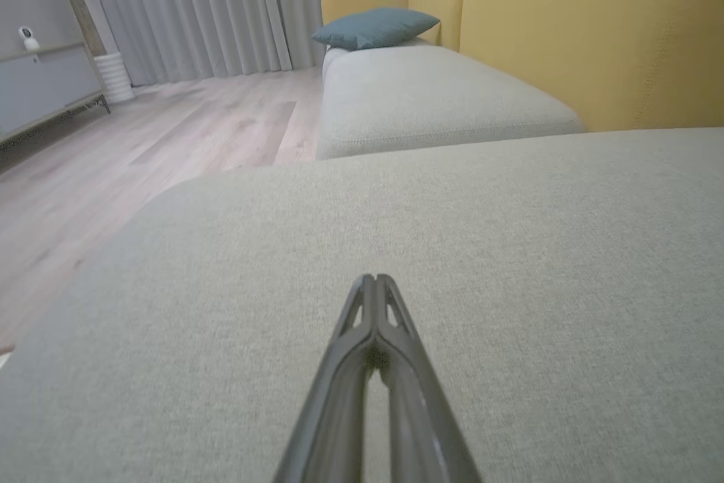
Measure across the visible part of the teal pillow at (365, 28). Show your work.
Real size ≈ 64.0 cm
Endpoints: (313, 34), (438, 22)
Size in the image = √((438 - 313)² + (34 - 22)²) = 126 px
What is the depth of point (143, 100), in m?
2.712
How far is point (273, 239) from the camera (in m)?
0.310
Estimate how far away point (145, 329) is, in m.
0.243
